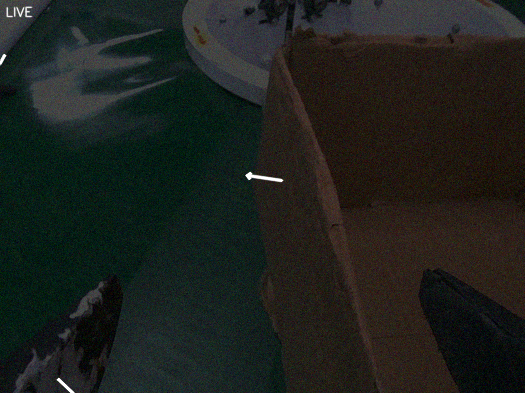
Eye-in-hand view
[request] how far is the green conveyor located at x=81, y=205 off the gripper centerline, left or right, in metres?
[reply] The sideways correction needed to align the end effector with the green conveyor located at x=81, y=205 is 0.193m left.
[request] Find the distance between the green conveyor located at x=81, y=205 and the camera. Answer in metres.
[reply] The green conveyor located at x=81, y=205 lies at roughly 0.416m from the camera.
